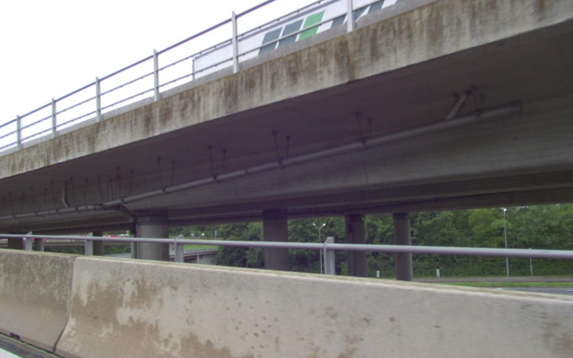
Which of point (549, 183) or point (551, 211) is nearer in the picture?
point (549, 183)

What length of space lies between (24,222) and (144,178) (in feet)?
33.1

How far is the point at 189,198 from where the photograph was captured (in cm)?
1372

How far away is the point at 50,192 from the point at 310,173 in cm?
1201

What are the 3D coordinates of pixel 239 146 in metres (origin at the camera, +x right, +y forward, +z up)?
(-1.14, 10.87, 0.75)

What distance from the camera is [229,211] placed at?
22.8 meters

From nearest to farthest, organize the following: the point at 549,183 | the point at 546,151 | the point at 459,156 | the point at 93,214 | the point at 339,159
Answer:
the point at 546,151 → the point at 459,156 → the point at 339,159 → the point at 549,183 → the point at 93,214

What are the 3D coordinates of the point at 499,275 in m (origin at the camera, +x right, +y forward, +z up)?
(36.15, 77.67, -16.04)

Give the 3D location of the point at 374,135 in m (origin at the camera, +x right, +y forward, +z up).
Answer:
(1.59, 8.40, 0.76)

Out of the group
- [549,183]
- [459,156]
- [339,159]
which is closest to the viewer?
[459,156]

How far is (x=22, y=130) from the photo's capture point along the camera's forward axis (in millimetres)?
13404

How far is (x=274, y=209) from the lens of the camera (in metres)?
21.2

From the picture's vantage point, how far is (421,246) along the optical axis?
3.77 meters

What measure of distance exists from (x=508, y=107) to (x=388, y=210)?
63.7ft

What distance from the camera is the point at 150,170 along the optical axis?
13816 millimetres

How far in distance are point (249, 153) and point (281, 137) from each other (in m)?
1.73

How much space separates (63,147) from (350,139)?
23.5 ft

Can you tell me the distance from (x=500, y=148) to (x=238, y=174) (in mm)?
5370

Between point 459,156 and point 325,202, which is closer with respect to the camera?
point 459,156

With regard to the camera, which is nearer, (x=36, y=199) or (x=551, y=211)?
(x=36, y=199)

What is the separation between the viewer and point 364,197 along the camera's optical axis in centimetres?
1833

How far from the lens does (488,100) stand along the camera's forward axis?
26.7ft

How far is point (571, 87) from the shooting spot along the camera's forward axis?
7600mm
